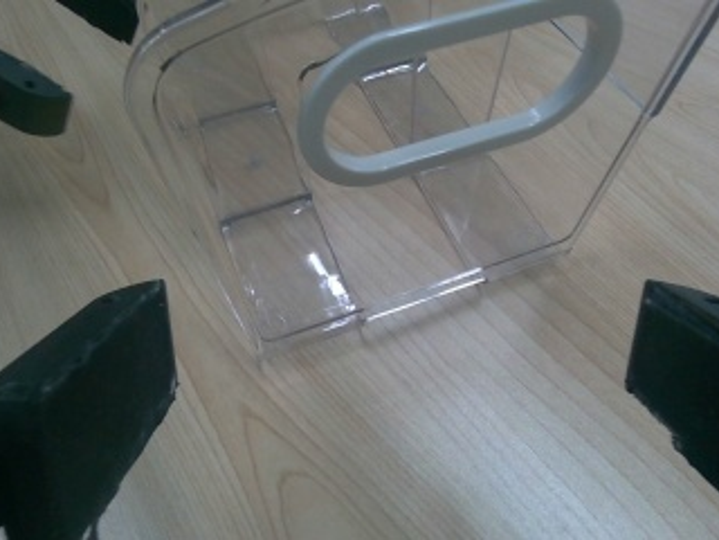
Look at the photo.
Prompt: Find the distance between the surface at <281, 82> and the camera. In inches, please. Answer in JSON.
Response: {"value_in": 11.9}

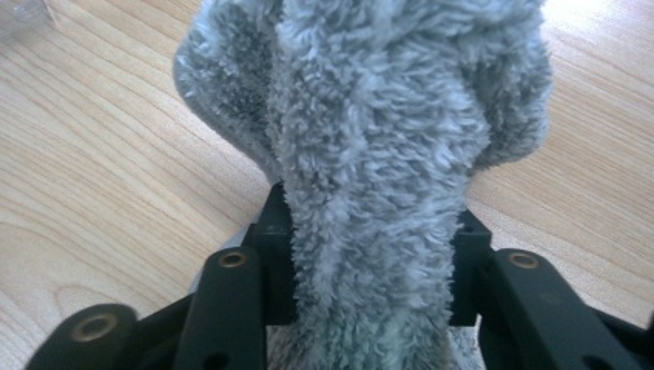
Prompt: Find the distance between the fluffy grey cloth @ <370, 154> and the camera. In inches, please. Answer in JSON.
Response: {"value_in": 2.5}

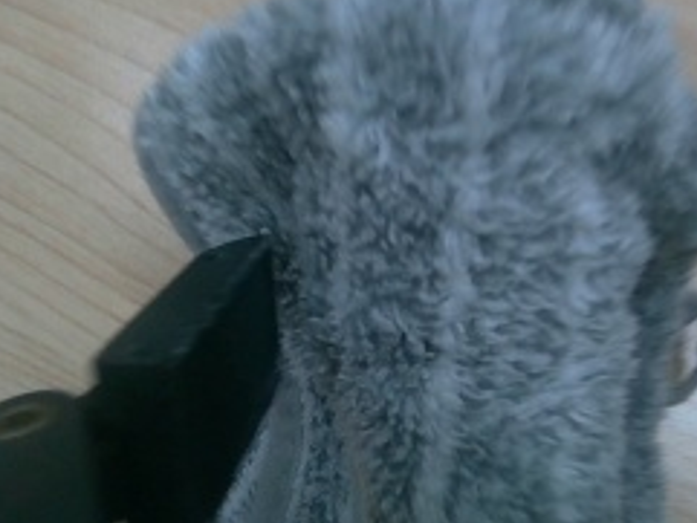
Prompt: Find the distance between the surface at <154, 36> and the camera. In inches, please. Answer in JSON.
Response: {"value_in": 7.0}

